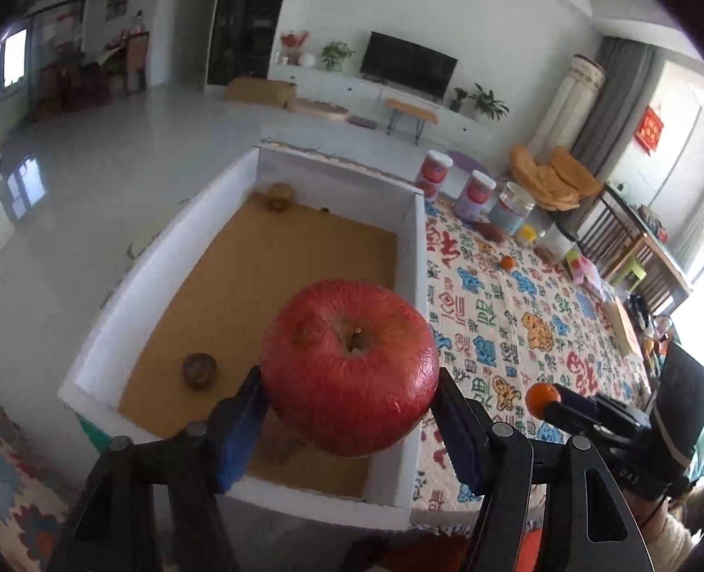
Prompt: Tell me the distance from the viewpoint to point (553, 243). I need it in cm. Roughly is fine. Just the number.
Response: 64

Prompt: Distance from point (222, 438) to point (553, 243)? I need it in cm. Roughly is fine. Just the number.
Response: 83

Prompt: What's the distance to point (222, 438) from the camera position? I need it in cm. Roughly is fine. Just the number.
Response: 6

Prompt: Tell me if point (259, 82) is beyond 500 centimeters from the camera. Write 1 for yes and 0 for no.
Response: 0

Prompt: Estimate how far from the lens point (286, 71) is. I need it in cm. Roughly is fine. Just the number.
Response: 227

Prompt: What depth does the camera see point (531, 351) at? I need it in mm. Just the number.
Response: 444

